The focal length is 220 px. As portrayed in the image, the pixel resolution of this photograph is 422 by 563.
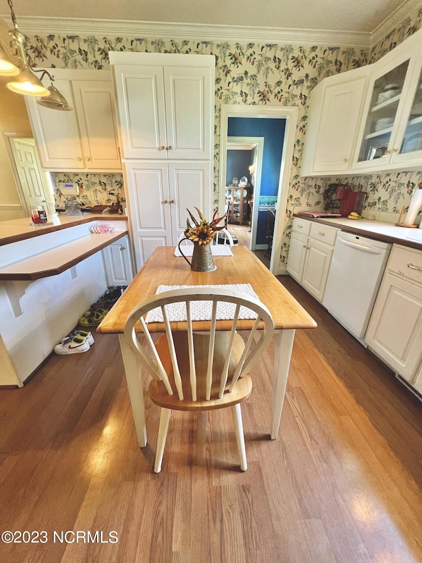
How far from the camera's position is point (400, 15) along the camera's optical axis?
6.88 ft

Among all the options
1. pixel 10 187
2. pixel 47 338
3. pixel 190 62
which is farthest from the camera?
pixel 10 187

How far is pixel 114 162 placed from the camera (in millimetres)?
2609

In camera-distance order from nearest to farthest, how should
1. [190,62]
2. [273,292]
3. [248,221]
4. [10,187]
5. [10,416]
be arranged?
[273,292]
[10,416]
[190,62]
[10,187]
[248,221]

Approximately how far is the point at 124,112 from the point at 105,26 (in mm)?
994

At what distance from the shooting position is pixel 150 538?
2.77 ft

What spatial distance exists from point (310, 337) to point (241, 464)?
4.18 feet

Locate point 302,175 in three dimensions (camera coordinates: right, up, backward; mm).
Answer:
(1186, 1378, -2906)

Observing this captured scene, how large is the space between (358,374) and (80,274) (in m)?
2.51

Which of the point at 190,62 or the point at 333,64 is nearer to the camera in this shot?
the point at 190,62

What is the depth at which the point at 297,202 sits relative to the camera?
307 cm

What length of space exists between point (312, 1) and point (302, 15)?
0.19 m

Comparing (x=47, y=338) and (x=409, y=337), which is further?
(x=47, y=338)

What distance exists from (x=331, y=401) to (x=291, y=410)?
0.91 feet

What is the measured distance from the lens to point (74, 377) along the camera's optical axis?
1.56 metres

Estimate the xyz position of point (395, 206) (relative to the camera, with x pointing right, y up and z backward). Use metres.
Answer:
(1.86, 0.75, -2.26)

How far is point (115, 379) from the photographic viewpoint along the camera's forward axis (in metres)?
1.54

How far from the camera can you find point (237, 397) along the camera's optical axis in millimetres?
849

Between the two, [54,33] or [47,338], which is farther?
[54,33]

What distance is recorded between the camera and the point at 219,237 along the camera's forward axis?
153 inches

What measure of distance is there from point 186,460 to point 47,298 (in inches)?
58.1

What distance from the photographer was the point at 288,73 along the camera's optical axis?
2582mm

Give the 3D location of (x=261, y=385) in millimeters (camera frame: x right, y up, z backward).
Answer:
(339, -699, -1503)
